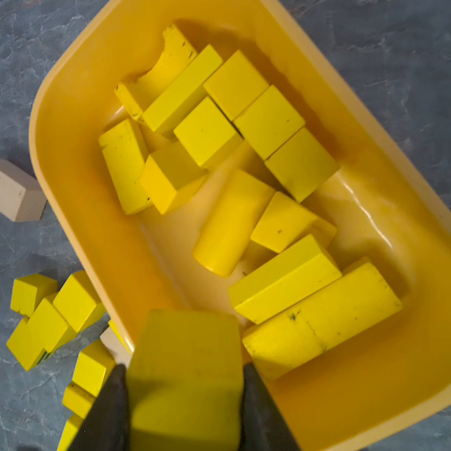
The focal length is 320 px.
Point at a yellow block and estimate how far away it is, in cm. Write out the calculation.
Location: (185, 416)
Opposite edges: (128, 390), (240, 396)
Apparent span = sqrt((240 - 128)**2 + (396 - 390)**2) = 112 px
True span ~ 2.8 cm
Distance = focal length * true span / apparent span = 320 * 2.8 / 112 = 8.0 cm
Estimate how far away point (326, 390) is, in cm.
18.3
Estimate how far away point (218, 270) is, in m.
0.202
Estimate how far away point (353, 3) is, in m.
0.200
